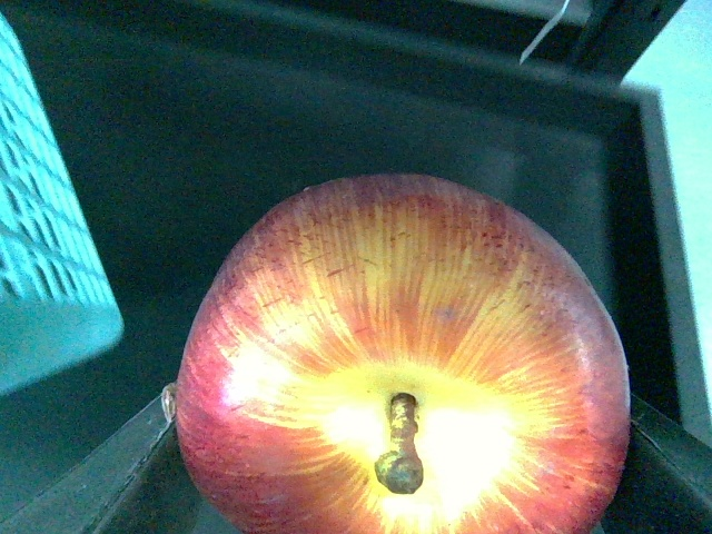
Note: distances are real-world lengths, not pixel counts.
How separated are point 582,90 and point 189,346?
0.593 m

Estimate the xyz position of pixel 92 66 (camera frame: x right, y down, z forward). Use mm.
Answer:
(-336, -263, 559)

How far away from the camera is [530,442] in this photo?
0.066 m

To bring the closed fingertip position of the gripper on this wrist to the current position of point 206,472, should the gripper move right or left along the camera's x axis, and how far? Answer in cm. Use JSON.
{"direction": "left", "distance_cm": 3.2}

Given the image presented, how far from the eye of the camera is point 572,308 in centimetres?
6.5

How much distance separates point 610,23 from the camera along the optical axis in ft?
1.665

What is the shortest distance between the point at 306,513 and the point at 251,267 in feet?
0.127

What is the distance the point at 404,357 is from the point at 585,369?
2.7 cm

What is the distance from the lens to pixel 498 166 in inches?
21.57

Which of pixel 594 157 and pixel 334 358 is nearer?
pixel 334 358

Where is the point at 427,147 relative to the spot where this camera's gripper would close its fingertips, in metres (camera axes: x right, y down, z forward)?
(0.081, -0.178, 0.450)

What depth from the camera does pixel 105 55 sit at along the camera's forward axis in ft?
1.868

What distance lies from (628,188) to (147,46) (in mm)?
631

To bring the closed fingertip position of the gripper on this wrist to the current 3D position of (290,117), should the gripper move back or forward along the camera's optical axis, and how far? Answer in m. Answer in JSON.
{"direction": "forward", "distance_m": 0.451}

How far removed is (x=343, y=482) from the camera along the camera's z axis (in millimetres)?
68

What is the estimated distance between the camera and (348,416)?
67 millimetres

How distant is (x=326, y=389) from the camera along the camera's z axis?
65mm

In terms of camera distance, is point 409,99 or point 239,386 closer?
point 239,386

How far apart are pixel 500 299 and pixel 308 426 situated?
0.034 meters

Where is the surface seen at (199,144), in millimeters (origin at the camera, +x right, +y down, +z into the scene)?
(-185, -151, 520)

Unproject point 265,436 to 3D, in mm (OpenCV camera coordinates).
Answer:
(-13, 24, 65)

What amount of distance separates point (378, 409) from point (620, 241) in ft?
1.718

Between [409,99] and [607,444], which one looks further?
[409,99]

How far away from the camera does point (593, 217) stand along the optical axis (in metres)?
0.526

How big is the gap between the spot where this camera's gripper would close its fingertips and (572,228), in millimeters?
489
